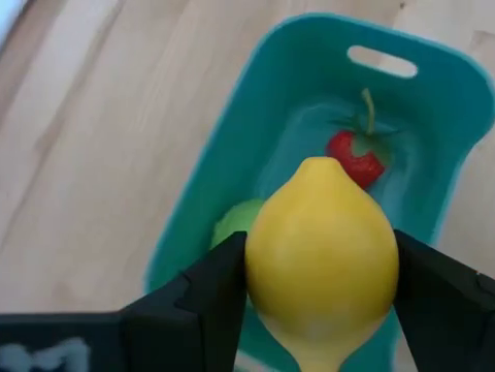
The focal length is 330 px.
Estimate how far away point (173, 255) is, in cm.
13.7
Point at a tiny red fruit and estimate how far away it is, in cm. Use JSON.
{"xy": [358, 155], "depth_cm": 16.0}
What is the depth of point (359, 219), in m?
0.081
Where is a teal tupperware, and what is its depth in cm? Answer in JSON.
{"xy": [459, 134], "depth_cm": 14.6}
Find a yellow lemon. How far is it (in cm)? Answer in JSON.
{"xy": [321, 262], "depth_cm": 7.7}
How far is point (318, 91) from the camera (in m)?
0.189
